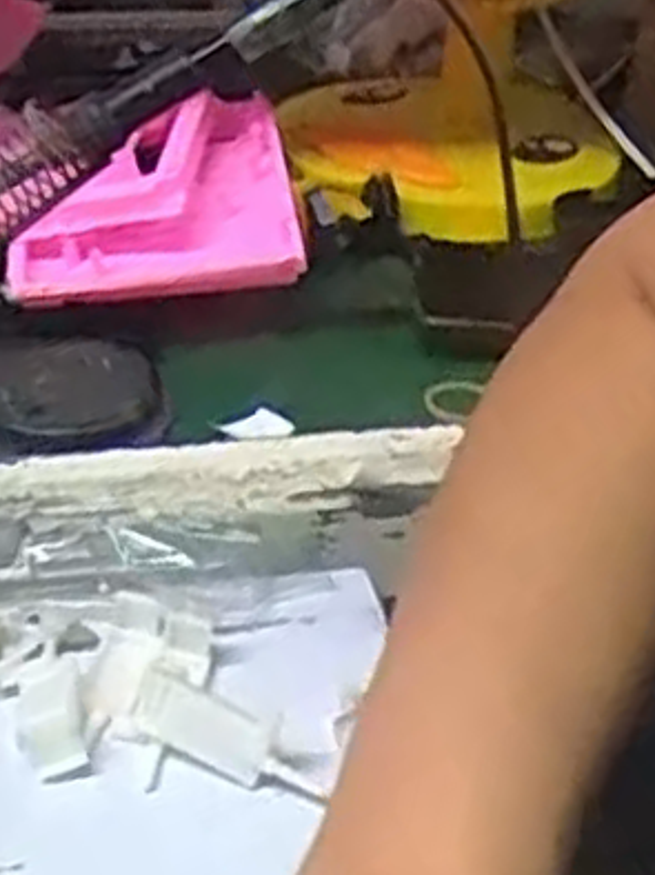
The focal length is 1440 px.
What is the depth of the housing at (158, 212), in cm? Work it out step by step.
Edge pixels: (7, 254), (304, 228)
True span ≈ 14.1 cm
Span in the image = √((304 - 7)² + (254 - 228)²) = 298 px
Depth = focal length × true span / span in the image = 1440 × 14.1 / 298 = 68.1 cm
